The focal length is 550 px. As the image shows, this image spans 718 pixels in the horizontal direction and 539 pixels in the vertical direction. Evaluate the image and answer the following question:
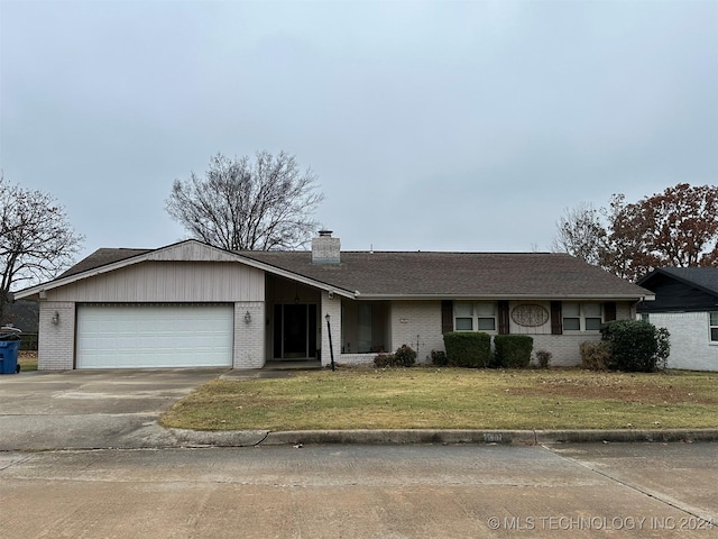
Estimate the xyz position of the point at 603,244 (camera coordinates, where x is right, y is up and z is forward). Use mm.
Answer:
(17718, 1833, 39906)

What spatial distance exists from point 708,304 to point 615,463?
17075 mm

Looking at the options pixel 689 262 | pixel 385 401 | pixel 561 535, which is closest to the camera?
pixel 561 535

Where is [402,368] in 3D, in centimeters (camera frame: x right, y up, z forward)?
(134, -307, 1702)

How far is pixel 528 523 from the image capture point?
4531 mm

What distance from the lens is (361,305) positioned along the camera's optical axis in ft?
65.2

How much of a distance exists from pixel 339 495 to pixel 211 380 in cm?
949

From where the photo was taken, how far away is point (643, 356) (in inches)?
672

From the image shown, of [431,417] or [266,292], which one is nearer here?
[431,417]

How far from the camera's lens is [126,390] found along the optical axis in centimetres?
1194

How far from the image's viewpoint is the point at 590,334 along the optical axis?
19062 mm

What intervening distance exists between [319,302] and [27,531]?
52.6 feet

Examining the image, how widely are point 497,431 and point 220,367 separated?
11800 millimetres

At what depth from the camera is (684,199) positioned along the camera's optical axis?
38469 mm

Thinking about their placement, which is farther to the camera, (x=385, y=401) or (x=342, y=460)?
(x=385, y=401)

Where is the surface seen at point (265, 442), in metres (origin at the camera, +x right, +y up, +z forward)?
(-1.24, -2.30, 7.29)

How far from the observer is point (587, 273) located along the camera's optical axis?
68.3 ft

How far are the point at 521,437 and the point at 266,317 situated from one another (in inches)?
527

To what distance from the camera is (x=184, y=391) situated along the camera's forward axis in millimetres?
11758

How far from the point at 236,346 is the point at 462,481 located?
12835 millimetres

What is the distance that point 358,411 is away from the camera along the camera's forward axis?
28.9 ft

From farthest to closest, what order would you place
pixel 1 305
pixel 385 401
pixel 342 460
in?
pixel 1 305 > pixel 385 401 > pixel 342 460
